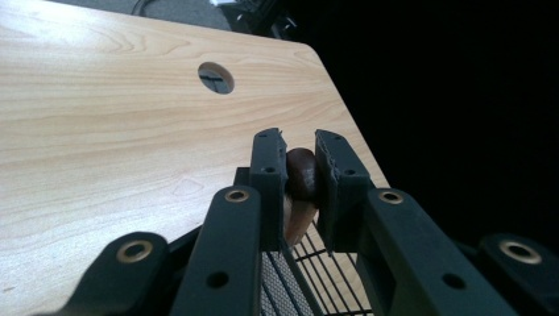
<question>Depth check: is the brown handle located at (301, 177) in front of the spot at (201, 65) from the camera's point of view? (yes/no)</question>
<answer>Yes</answer>
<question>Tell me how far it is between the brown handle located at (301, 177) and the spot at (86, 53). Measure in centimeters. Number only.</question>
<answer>28.0</answer>
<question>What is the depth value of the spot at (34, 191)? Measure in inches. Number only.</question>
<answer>8.0</answer>
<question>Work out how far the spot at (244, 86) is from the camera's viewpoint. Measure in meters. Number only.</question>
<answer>0.383</answer>
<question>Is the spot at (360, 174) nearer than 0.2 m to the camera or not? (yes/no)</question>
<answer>Yes</answer>
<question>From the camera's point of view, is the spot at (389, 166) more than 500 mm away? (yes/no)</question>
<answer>Yes</answer>
